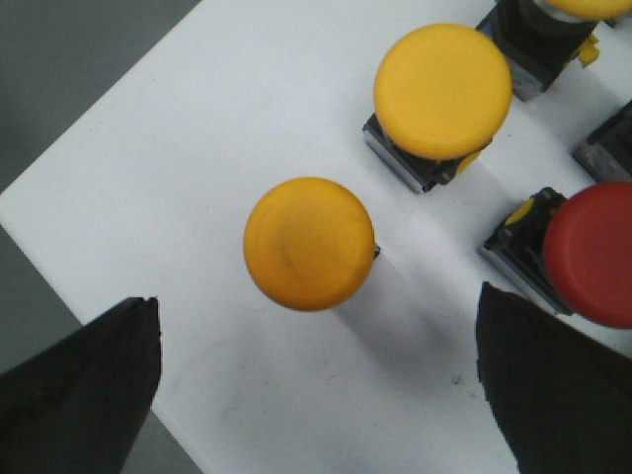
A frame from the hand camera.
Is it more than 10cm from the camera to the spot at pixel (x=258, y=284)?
yes
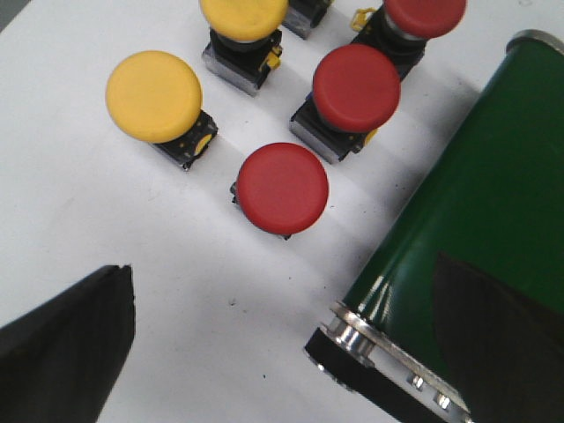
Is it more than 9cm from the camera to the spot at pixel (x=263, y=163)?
yes
